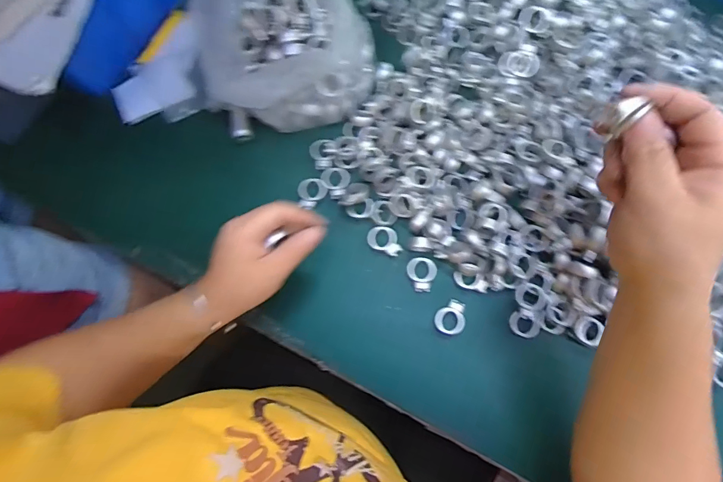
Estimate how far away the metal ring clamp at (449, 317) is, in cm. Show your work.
Edge pixels: (452, 299), (452, 335)
Physical span ≈ 3.6 cm
Span in the image = 335 − 299 = 36 px
Focal length ≈ 390 px
Depth = focal length × physical span / span in the image = 390 × 3.6 / 36 = 39.0 cm
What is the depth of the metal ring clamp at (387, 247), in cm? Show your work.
Edge pixels: (366, 240), (397, 240)
Physical span ≈ 3.3 cm
Span in the image = 397 − 366 = 31 px
Depth = focal length × physical span / span in the image = 390 × 3.3 / 31 = 41.5 cm
